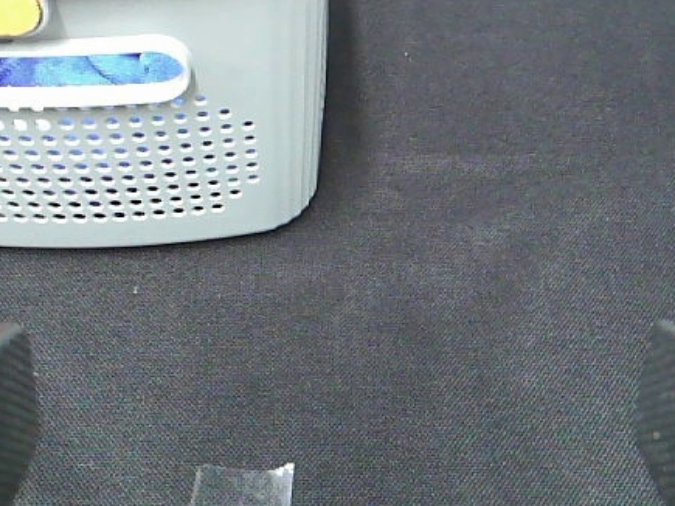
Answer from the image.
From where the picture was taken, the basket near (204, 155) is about 0.37m away.
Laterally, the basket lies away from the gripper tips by 0.06m left.
